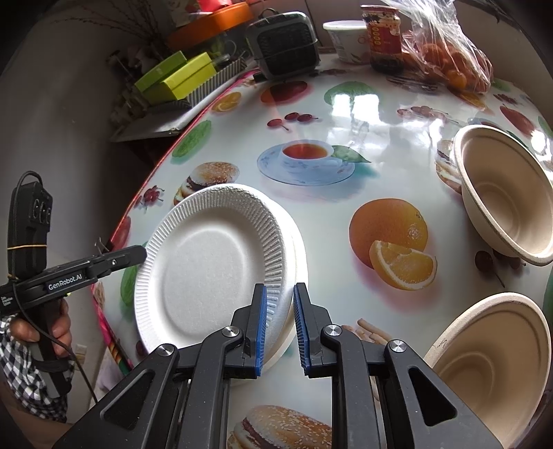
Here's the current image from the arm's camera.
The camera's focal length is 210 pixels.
> How far does the camera sit from the empty white plates at (x=214, y=262)? I need it in centimeters. Round it. Tell me briefly.
In this image, the depth of the empty white plates at (x=214, y=262) is roughly 16 cm.
> How far does the camera sit from the spot at pixel (x=351, y=317)? I need it in centimeters. Round it. Tell me briefly.
In this image, the depth of the spot at pixel (x=351, y=317) is roughly 13 cm.
> How far does the camera sit from the spot at pixel (x=114, y=304)? I need it in centimeters. Round it. Tell me briefly.
In this image, the depth of the spot at pixel (x=114, y=304) is roughly 22 cm.
> How far does the camera sit from the spot at pixel (x=216, y=142)? I need it in centimeters. Round it. Tell me briefly.
In this image, the depth of the spot at pixel (x=216, y=142) is roughly 29 cm.
